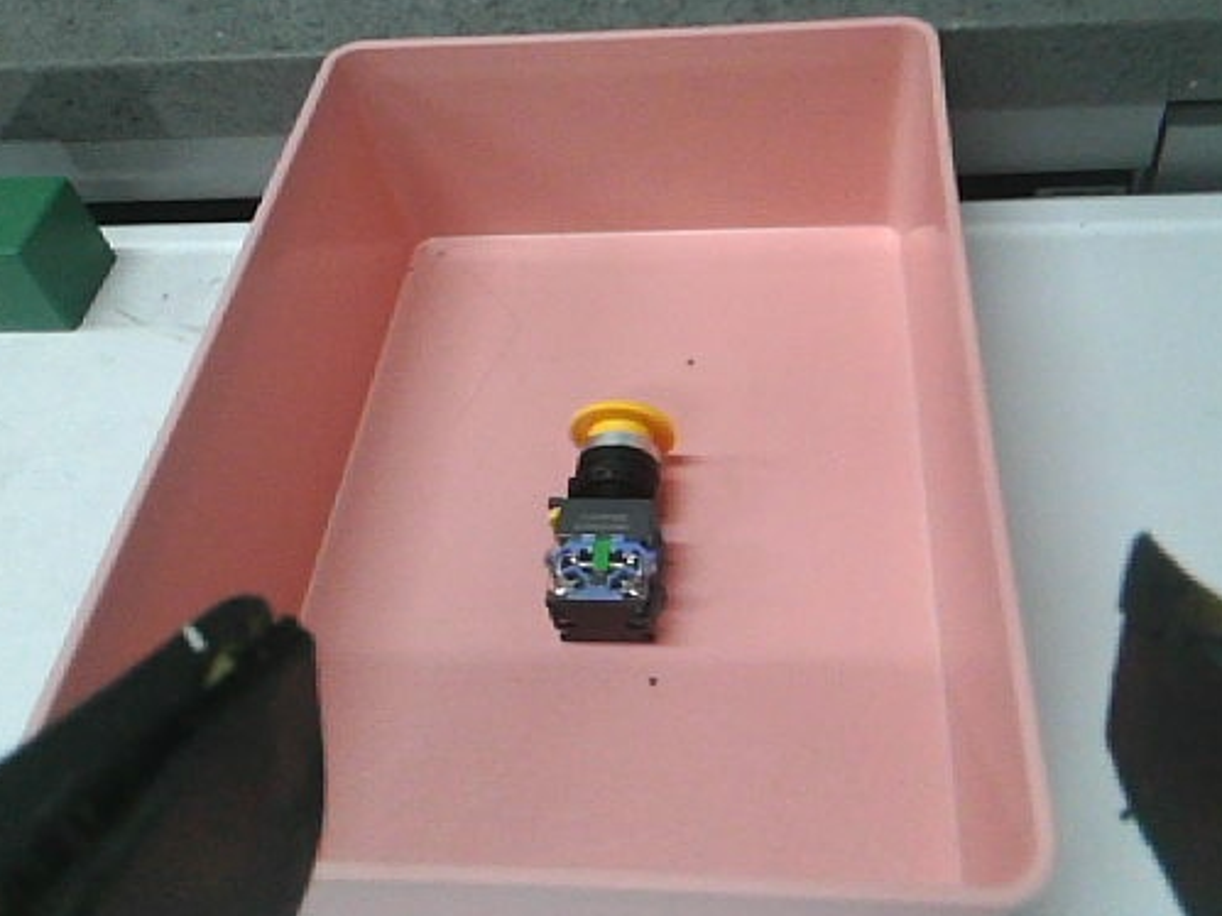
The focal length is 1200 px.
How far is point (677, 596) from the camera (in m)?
0.407
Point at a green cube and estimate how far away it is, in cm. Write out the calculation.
Pixel: (15, 251)
Edge pixels: (15, 177), (15, 329)
Size in pixels = 329 - 177 = 152 px
True size: about 6.6 cm
Distance from the camera = focal length * true size / size in pixels = 1200 * 6.6 / 152 = 52.1 cm
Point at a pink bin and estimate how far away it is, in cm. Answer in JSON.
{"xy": [510, 231], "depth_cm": 53.7}
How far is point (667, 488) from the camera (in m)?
0.439
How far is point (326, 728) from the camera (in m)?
0.387
